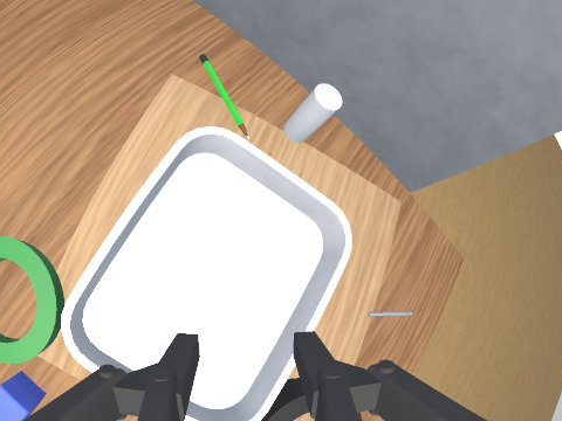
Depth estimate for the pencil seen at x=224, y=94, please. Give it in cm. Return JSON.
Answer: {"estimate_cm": 32.0}
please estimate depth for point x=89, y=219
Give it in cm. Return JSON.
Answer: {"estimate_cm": 24.9}
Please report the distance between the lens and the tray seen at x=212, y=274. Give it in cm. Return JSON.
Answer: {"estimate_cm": 28.0}
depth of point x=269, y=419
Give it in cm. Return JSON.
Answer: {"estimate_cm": 22.6}
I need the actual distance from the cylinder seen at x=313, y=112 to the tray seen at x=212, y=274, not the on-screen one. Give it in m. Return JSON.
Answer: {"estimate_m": 0.181}
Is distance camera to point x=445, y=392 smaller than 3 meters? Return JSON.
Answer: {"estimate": true}
